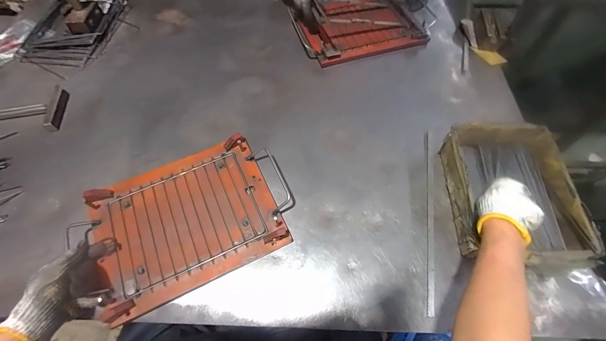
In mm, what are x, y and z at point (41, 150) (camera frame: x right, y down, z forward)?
(-556, -43, 632)

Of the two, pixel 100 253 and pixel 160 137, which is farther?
pixel 160 137

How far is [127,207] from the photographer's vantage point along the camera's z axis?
0.538 metres

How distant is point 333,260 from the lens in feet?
1.625

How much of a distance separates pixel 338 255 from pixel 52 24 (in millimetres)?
1010

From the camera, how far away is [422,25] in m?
0.741

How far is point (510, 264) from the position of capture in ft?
1.065

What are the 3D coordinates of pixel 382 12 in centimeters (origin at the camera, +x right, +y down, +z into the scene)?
(22.6, -44.5, 82.2)

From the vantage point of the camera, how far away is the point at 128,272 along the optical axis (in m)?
0.483

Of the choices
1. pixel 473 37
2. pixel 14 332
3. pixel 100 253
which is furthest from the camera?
pixel 473 37

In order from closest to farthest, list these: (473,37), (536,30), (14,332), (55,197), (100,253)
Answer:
(14,332), (100,253), (55,197), (536,30), (473,37)

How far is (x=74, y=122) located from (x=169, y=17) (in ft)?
1.389

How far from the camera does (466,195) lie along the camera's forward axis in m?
0.469

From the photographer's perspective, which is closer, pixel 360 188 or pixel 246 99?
pixel 360 188

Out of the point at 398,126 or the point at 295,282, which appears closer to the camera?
the point at 295,282

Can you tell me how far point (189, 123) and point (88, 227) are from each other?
10.64 inches

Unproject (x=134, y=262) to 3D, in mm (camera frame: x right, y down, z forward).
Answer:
(-279, 154, 489)

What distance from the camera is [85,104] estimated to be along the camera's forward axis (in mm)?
685

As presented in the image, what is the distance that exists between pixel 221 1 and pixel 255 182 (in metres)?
0.648

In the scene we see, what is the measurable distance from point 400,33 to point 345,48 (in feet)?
0.515

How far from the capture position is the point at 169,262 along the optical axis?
1.601 feet

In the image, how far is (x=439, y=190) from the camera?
1.773 ft

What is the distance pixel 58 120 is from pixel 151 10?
0.466m
